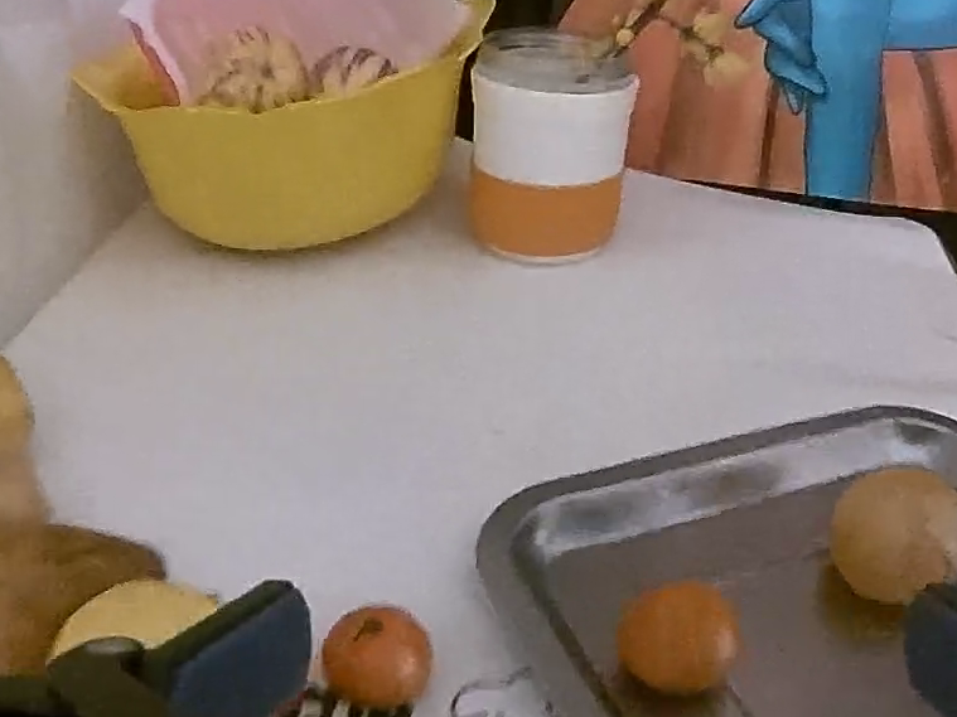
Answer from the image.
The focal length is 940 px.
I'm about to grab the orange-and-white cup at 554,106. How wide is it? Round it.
3 in
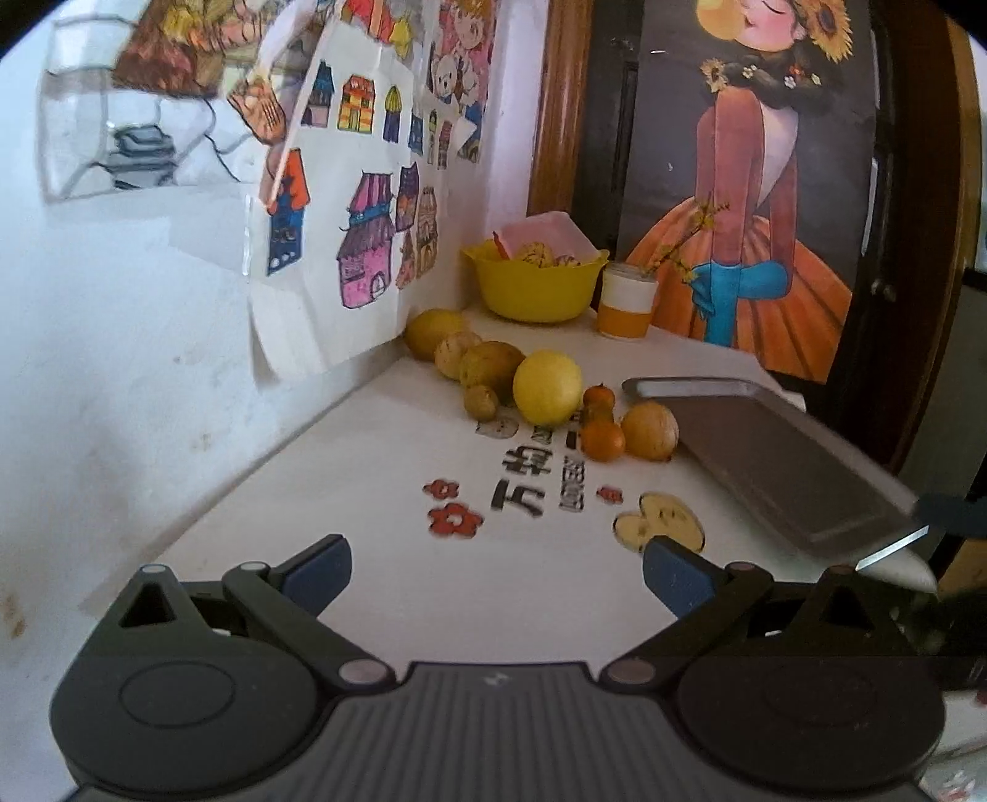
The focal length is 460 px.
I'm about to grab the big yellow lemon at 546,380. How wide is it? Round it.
2 in
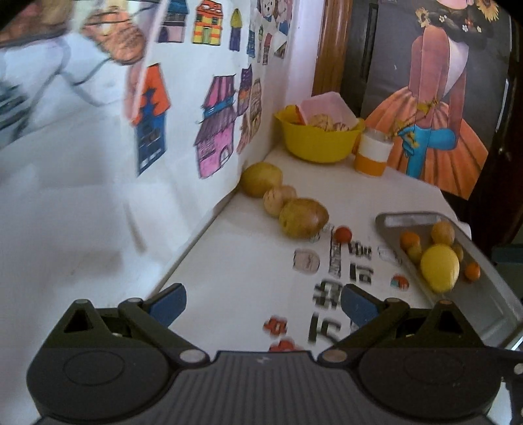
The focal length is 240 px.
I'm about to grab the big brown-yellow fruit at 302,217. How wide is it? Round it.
2 in
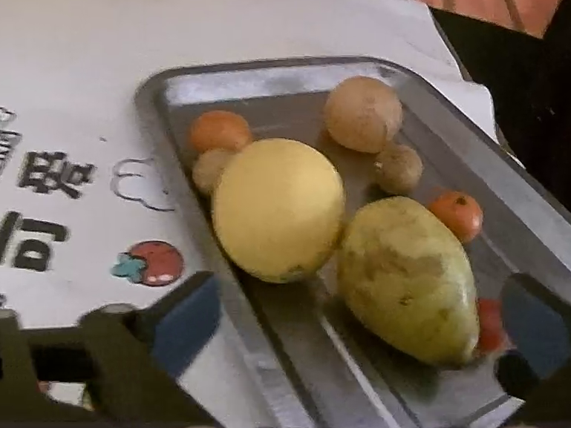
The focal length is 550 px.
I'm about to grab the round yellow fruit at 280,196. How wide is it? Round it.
2 in
